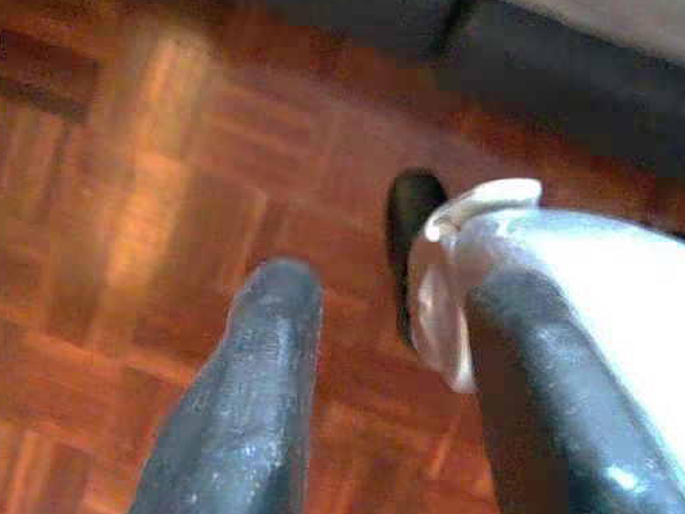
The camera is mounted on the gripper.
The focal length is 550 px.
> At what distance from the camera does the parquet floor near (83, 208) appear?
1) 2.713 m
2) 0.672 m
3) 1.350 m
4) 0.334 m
2
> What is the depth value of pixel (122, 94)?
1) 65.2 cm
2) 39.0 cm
1
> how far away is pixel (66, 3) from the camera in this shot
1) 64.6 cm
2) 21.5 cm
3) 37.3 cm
1
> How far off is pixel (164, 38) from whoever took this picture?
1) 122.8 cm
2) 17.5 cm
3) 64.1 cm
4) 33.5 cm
3
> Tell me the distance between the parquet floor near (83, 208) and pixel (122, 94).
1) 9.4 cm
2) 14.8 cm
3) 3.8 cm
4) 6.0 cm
2
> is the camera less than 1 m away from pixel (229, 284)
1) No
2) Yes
2
